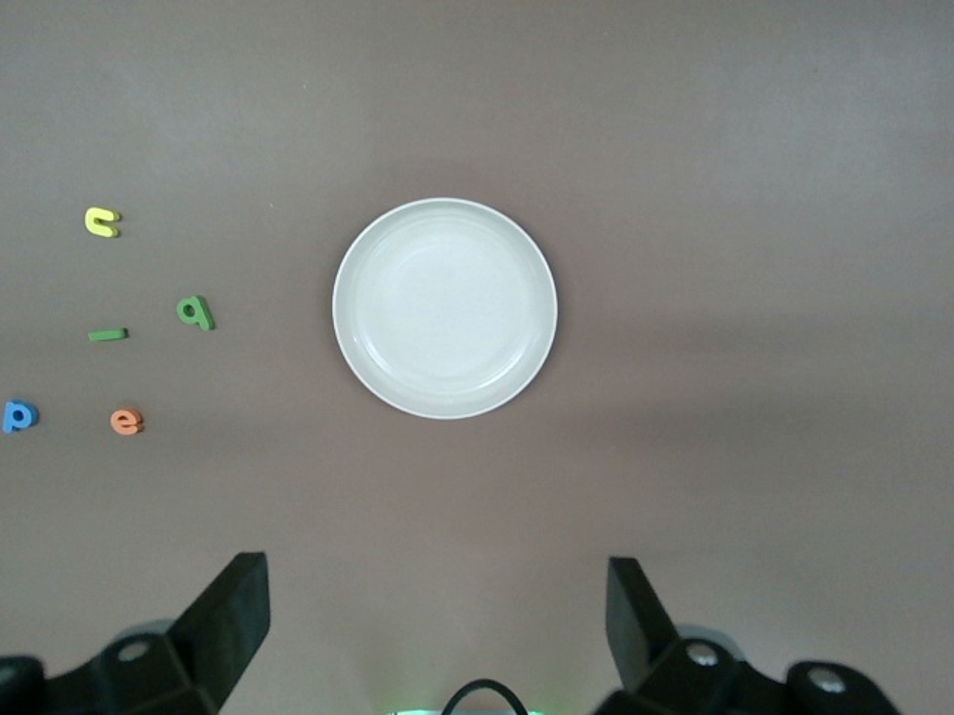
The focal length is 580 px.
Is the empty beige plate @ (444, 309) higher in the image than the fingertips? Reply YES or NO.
YES.
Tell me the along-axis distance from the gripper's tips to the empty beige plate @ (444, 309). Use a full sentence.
The axial distance from the jaws to the empty beige plate @ (444, 309) is 38 centimetres.
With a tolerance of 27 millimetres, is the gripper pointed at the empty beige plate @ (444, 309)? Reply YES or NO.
NO.
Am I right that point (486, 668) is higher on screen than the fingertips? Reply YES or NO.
NO.
